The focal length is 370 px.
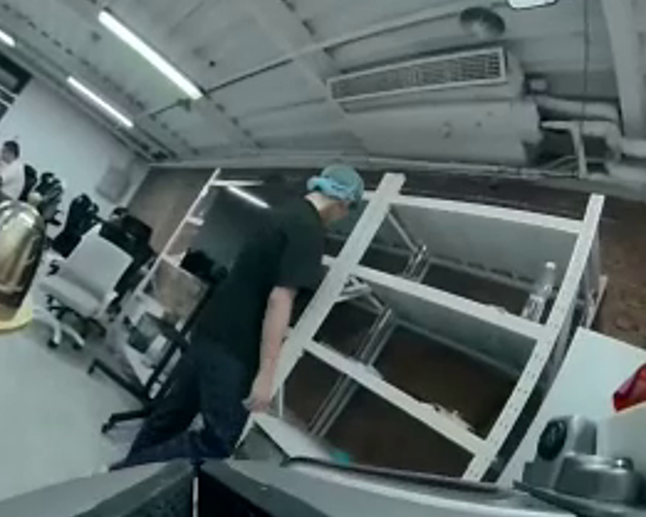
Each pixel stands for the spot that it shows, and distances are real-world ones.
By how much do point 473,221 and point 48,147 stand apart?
17.628 feet

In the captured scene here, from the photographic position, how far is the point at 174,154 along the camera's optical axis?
18.096ft

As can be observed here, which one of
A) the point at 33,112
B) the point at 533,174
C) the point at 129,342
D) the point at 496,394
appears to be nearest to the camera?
the point at 496,394

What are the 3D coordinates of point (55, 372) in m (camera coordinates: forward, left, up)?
(1.817, 1.590, -0.715)

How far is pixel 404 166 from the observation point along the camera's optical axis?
2.910m

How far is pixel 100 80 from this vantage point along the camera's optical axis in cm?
459.3

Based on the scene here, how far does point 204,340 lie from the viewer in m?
1.253

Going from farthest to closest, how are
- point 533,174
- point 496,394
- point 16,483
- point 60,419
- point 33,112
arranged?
1. point 33,112
2. point 533,174
3. point 496,394
4. point 60,419
5. point 16,483

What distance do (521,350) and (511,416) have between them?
0.383 meters

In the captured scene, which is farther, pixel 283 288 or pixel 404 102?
pixel 404 102

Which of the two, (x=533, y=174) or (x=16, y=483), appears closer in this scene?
(x=16, y=483)

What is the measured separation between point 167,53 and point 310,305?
338.6 cm

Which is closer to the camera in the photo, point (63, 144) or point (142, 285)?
point (142, 285)

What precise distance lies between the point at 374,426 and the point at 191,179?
435.7 cm

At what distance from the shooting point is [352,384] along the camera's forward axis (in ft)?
7.272

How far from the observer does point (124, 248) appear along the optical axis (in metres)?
2.791

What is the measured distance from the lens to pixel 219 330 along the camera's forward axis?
4.089 ft

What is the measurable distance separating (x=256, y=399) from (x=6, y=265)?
0.868 metres

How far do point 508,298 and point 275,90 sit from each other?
268.1 centimetres

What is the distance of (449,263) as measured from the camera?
2351 millimetres

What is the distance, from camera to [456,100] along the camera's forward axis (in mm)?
2222

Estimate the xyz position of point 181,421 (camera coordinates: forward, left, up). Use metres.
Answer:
(1.297, 0.515, -0.643)

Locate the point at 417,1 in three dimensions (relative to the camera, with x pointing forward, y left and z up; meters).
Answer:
(2.000, -0.613, 1.439)
